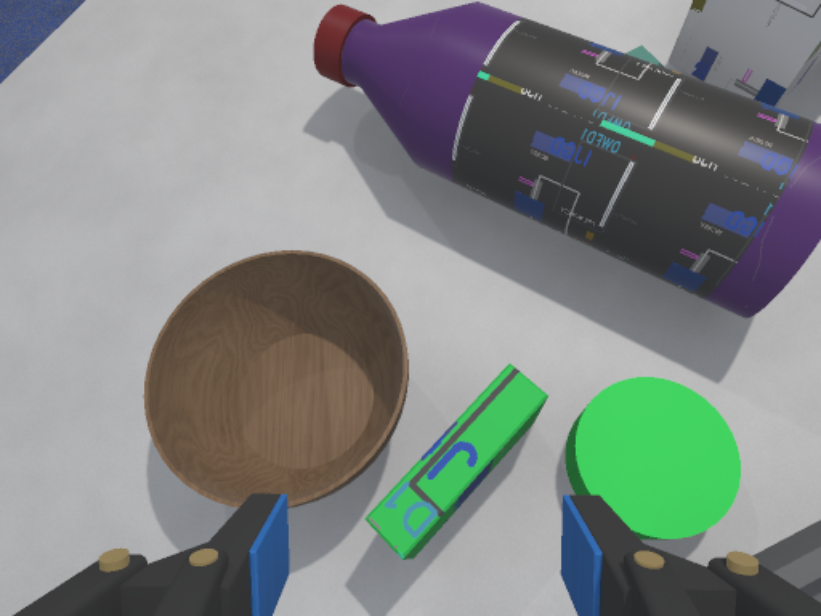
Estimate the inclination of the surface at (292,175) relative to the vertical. 90 deg.
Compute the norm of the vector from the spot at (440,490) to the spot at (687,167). 121mm.
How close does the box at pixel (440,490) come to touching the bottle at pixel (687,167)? 59mm.
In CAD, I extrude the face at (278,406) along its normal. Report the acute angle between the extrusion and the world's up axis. 0 deg.
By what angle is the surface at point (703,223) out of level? 54 deg.
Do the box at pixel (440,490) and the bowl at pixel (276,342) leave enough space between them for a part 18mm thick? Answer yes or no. No.
